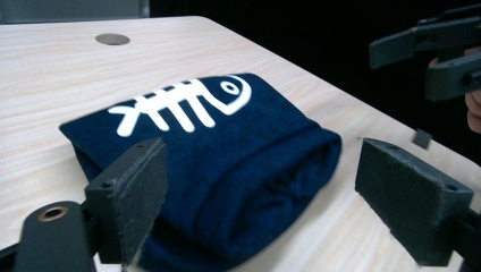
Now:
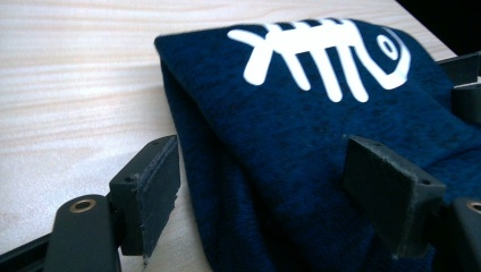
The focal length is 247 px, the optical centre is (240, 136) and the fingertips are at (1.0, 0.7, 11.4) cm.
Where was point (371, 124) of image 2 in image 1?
[217, 138]
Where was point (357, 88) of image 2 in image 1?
[206, 120]
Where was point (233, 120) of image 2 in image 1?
[111, 159]
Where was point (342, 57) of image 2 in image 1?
[191, 104]
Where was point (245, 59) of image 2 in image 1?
[118, 123]
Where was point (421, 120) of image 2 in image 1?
[251, 127]
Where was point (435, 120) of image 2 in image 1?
[261, 124]
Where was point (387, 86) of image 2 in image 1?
[228, 113]
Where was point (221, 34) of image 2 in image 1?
[103, 112]
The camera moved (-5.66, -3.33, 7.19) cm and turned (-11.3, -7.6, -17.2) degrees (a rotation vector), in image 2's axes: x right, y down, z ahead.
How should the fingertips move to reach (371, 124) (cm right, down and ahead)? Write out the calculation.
Same point in image 1: (217, 138)
Lens distortion: small
Without the rotation = (217, 138) rotated by (11.3, 7.6, 17.2) degrees = (257, 87)
Parallax in x = 257 - 371 = -114 px
Pixels from centre = 257 - 240 = 17 px
Depth = (focal length * move right - pixels from centre * move ahead) / parallax = (247 * (-5.66) - 17 * 7.19) / (-114) = (-1398.02 - 122.23) / (-114) = -1520.25 / (-114) = 13.3 cm
Right of the camera = (x - centre x) * depth / focal length = (371 - 240) * 13.3 / 247 = 7.1 cm
Down from the camera = (y - centre y) * depth / focal length = (124 - 136) * 13.3 / 247 = -0.6 cm
From the fingertips = (right, down, depth) - fingertips = (7.1, -0.6, 13.3) - (1.0, 0.7, 11.4) = (6.1, -1.3, 1.9) cm
Between the fingers? no
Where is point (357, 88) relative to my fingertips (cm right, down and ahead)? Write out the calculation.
Same point in image 1: (206, 120)
Lens distortion: small
Without the rotation = (206, 120) rotated by (11.3, 7.6, 17.2) degrees = (252, 66)
Parallax in x = 252 - 357 = -105 px
Pixels from centre = 252 - 240 = 12 px
Depth = (focal length * move right - pixels from centre * move ahead) / parallax = (247 * (-5.66) - 12 * 7.19) / (-105) = (-1398.02 - 86.28) / (-105) = -1484.3 / (-105) = 14.1 cm
Right of the camera = (x - centre x) * depth / focal length = (357 - 240) * 14.1 / 247 = 6.7 cm
Down from the camera = (y - centre y) * depth / focal length = (88 - 136) * 14.1 / 247 = -2.7 cm
From the fingertips = (right, down, depth) - fingertips = (6.7, -2.7, 14.1) - (1.0, 0.7, 11.4) = (5.7, -3.4, 2.7) cm
Between the fingers? no
